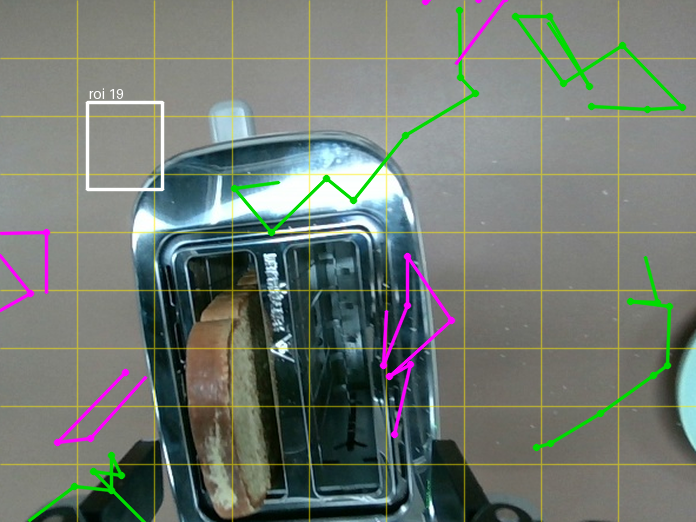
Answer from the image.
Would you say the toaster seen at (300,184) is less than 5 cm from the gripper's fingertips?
no

